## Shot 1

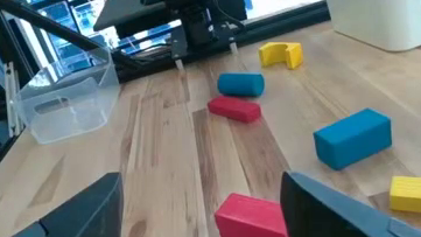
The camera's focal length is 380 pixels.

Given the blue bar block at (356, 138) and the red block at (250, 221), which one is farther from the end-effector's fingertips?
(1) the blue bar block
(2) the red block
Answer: 1
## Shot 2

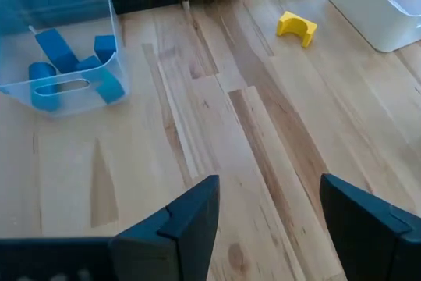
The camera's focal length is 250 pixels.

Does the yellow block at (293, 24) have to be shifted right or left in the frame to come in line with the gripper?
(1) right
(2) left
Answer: 2
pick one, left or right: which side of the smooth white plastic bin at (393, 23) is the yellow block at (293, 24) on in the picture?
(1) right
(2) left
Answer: 2
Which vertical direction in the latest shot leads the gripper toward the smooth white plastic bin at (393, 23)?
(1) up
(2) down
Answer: 1
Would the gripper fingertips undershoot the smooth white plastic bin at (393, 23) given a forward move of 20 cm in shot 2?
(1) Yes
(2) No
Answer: 1
